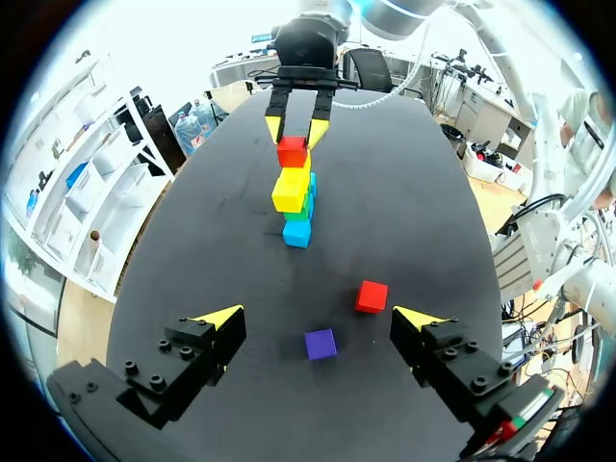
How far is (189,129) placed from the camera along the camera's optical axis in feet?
4.921

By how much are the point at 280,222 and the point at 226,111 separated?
5.579 feet

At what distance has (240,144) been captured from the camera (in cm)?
43.7

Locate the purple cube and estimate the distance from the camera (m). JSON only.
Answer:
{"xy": [321, 345], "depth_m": 0.190}

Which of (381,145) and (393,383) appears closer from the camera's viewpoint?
(393,383)

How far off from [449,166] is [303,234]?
0.384 m

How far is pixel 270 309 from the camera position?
241 mm

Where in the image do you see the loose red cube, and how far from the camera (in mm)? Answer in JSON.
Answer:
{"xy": [372, 296], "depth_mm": 216}

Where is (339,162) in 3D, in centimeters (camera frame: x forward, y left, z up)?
(38.1, -4.4, 14.5)

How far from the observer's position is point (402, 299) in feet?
0.786

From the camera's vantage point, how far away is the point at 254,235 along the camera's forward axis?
30.0 cm

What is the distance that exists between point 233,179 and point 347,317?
324mm

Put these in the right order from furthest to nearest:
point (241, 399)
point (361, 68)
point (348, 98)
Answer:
point (361, 68) → point (348, 98) → point (241, 399)

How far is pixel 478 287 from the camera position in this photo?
0.774ft

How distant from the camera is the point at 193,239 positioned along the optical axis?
0.300m

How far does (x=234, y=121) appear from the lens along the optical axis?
518 millimetres

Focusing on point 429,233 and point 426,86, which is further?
point 426,86

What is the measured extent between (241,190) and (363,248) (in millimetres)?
242

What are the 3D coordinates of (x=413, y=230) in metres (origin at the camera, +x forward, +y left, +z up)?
(0.294, -0.151, 0.008)
